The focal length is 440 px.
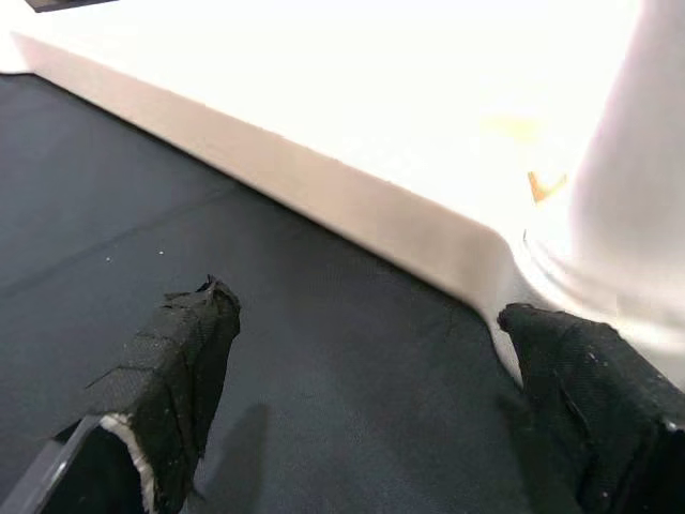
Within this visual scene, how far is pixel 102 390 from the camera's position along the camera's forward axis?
6.3cm

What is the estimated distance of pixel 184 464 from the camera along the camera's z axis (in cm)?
7.4

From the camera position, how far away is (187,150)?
0.847 ft

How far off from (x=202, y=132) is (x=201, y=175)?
0.032 metres

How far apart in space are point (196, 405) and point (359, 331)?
94mm

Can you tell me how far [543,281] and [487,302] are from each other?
0.114ft

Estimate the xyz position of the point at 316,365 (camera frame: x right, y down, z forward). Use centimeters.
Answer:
(-1.1, 3.9, 15.4)

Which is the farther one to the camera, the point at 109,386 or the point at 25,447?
the point at 25,447

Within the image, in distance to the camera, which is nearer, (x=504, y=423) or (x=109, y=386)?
(x=109, y=386)

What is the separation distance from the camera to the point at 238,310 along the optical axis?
10.5cm

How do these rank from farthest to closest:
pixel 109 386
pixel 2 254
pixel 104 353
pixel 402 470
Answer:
pixel 2 254 → pixel 104 353 → pixel 402 470 → pixel 109 386

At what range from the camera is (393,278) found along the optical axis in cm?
18.4

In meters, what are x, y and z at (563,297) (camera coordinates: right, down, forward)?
(0.056, 0.011, 0.113)

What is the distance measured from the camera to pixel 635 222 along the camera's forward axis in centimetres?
10.0

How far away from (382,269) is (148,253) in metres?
0.110

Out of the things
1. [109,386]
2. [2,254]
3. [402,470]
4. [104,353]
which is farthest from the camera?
[2,254]

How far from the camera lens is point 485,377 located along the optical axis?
0.486ft

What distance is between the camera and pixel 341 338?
0.163m

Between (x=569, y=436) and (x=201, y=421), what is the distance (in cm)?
6.6

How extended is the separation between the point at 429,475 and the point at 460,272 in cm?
6.6

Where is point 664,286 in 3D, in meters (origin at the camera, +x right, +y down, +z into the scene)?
(0.075, 0.007, 0.102)

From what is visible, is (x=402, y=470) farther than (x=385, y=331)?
No

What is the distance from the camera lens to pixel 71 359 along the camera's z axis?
16.1 cm
